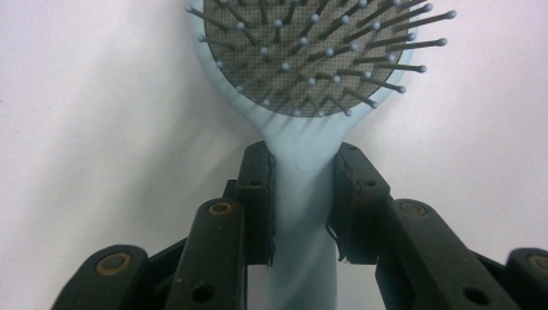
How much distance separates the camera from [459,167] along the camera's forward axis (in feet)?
0.35

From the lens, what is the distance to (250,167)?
0.08 metres

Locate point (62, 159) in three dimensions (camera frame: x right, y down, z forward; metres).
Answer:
(-0.086, 0.002, 0.114)

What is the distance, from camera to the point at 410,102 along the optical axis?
10.6 cm

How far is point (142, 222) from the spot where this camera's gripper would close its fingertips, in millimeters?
68

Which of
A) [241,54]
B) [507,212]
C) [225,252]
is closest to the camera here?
[225,252]

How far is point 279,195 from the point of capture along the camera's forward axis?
0.08 metres

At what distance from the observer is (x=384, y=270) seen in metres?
0.07

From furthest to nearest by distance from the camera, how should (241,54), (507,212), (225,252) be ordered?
(507,212)
(241,54)
(225,252)

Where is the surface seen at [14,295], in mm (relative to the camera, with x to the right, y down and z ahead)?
(-111, 61, 120)

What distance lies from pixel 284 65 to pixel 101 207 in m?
0.10

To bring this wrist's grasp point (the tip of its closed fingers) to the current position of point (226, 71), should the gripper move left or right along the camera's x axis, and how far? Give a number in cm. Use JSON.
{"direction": "left", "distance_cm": 2.3}

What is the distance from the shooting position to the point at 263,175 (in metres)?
0.07

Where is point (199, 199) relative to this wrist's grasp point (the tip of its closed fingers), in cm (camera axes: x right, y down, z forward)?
(-4.0, 1.2, 0.1)

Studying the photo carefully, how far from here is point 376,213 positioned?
7.2 cm

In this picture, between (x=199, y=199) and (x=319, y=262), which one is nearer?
(x=319, y=262)

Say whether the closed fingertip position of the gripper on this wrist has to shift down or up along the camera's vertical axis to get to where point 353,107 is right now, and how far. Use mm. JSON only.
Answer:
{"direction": "up", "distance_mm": 20}

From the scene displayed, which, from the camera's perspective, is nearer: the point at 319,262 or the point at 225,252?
the point at 225,252

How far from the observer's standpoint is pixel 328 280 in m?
0.09

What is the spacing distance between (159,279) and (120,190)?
0.07 meters

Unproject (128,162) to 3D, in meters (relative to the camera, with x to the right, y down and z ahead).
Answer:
(-0.058, 0.003, 0.113)

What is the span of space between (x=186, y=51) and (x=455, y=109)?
0.345 ft

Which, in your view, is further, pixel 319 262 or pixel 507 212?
pixel 507 212

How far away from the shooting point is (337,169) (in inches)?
3.21

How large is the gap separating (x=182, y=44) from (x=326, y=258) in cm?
9.3

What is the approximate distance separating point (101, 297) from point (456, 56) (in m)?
0.13

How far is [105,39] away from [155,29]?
2.1 cm
